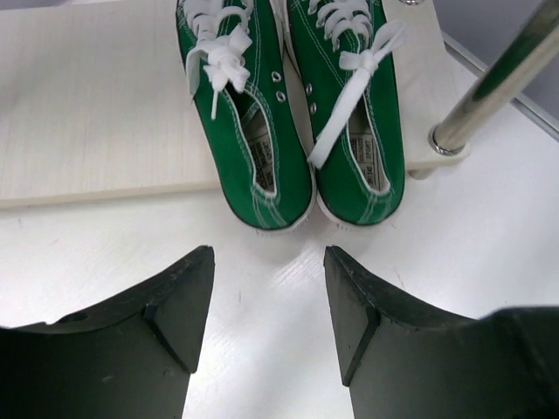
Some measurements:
**Question:** quick check: the green sneaker at pixel (230,38) left or right of the tool tip
**Answer:** left

**Question:** Left or right: which way must the jaws travel to line up with the insole at pixel (363,144)?
**Answer:** right

**Question:** find the forward offset of the insole at pixel (363,144) from the fingertips along the tool axis
(in cm) Number only.
**Answer:** 9.5

**Question:** What advance is still needed to bring the fingertips level with the green sneaker at pixel (230,38), in cm? Number only.
**Answer:** 13.0

